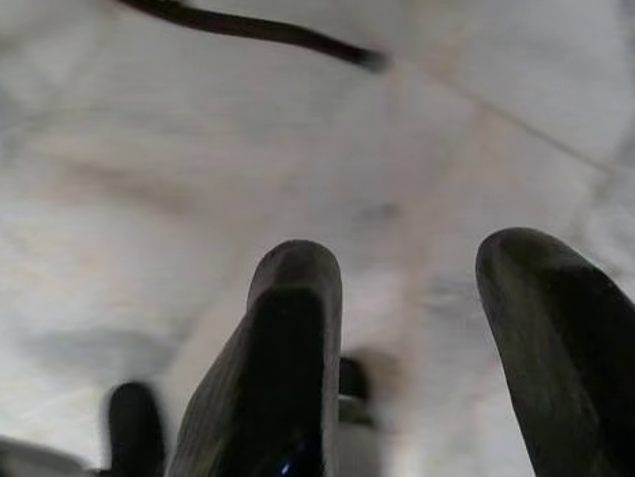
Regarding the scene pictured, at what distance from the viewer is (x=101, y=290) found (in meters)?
0.69

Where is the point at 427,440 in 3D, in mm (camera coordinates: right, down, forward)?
(127, 235, 624)

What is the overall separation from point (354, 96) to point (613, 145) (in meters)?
0.32

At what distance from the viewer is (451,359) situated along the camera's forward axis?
63.0 cm

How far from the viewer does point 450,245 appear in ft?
2.11

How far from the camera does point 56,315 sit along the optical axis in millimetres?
691

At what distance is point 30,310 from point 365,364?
0.42 metres

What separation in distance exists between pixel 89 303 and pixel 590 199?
61.8 centimetres

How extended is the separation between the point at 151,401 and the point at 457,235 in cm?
40.8

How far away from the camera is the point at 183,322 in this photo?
0.67m

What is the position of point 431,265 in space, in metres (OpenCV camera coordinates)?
(0.135, 0.032, 0.644)

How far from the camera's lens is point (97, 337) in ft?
2.23

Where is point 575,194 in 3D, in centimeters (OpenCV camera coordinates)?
(30.9, -5.2, 64.2)

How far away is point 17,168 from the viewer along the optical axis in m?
0.73

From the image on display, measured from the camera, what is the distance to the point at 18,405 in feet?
2.25

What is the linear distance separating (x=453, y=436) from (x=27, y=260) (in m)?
0.56

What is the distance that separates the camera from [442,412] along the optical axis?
2.051ft

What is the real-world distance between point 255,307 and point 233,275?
598mm
